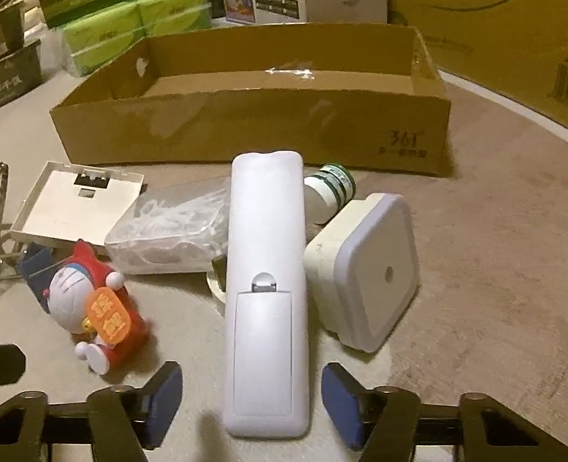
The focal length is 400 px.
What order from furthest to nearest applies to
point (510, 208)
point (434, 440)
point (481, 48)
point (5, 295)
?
point (481, 48) → point (510, 208) → point (5, 295) → point (434, 440)

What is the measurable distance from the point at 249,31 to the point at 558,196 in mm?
368

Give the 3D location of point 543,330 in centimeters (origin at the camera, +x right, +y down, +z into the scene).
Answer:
(14.9, 5.2, 19.1)

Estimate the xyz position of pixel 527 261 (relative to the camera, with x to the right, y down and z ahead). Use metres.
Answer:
(0.159, 0.016, 0.231)

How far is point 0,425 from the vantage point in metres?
0.064

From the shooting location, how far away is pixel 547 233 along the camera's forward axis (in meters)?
0.247

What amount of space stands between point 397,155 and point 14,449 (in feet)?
0.953

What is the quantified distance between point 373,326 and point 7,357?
168 mm

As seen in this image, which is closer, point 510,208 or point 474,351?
point 474,351

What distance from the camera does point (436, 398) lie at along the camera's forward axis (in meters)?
0.170

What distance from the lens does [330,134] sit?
0.954 feet

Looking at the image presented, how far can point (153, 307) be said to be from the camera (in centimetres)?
22.7

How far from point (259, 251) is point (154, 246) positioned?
6.9 cm

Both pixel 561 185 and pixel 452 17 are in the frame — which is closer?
pixel 561 185

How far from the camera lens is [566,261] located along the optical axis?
8.90 inches

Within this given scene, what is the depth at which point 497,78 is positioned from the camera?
405 millimetres

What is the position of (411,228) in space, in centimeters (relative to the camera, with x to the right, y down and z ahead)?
(6.6, -0.2, 20.2)

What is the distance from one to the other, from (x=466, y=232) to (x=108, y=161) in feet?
0.990

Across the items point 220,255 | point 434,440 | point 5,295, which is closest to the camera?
point 434,440

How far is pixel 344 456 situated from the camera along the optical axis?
0.155 metres

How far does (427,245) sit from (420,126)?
87 millimetres

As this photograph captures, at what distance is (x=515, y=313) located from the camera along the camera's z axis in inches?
7.97

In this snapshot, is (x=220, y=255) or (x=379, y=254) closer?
(x=379, y=254)
